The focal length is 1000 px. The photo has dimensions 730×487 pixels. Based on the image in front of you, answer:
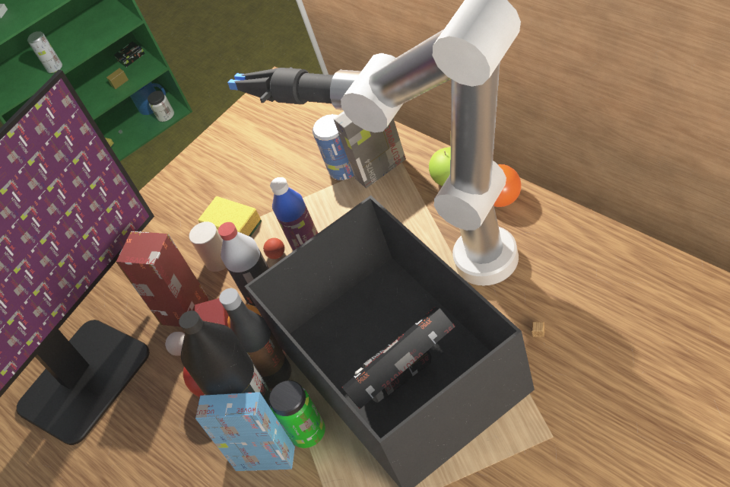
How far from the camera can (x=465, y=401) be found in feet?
4.779

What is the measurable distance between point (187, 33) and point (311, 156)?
6.655 ft

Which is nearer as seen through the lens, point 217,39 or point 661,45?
point 661,45

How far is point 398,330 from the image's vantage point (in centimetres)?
169.3

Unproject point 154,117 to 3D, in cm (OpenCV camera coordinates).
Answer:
(-75.3, -45.1, 357.3)

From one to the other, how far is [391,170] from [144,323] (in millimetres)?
550

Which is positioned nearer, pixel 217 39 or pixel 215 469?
pixel 215 469

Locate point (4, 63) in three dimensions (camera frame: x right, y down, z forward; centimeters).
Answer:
(-118.3, -59.1, 327.7)

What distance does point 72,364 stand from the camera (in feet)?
5.797

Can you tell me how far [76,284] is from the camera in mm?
1702

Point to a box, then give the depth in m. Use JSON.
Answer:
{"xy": [160, 275], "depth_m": 1.684}

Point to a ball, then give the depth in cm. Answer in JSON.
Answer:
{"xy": [274, 248], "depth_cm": 183.3}

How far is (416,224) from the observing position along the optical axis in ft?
6.013

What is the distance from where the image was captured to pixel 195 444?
65.23 inches

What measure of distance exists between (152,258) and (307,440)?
0.401m

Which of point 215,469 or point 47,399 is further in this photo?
point 47,399

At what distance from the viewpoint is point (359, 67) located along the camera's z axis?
7.391 feet

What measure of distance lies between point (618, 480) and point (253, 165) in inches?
38.48

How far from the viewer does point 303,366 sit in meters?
1.617
